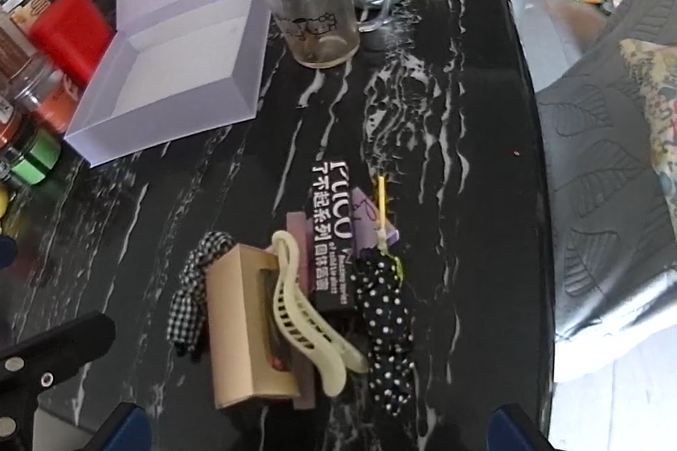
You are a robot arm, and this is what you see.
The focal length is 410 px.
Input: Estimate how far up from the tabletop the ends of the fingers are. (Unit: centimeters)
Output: 13.9 cm
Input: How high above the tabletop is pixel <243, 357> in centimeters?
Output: 5.1 cm
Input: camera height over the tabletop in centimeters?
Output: 26.8 cm
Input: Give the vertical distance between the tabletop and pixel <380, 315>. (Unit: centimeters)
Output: 4.1 cm
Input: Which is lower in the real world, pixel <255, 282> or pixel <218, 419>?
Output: Pixel <218, 419>
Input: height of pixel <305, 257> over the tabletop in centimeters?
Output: 3.6 cm
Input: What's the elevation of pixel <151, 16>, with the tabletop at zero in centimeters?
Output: 5.5 cm
